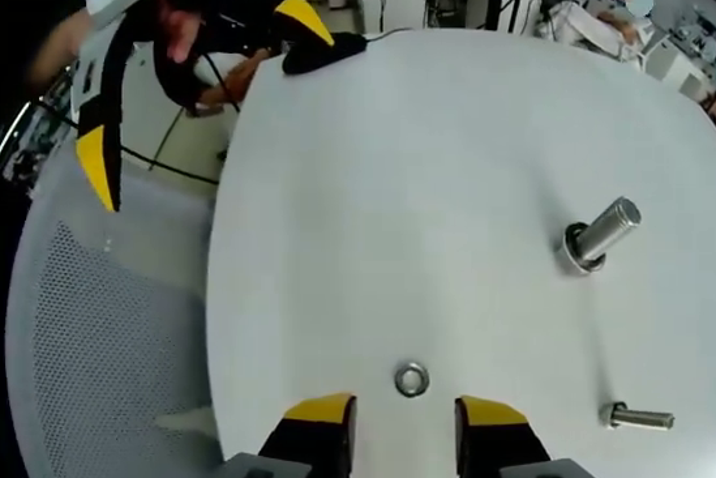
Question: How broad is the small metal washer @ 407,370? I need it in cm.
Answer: 1.9 centimetres

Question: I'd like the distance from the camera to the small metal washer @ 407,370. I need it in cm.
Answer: 14.8 centimetres

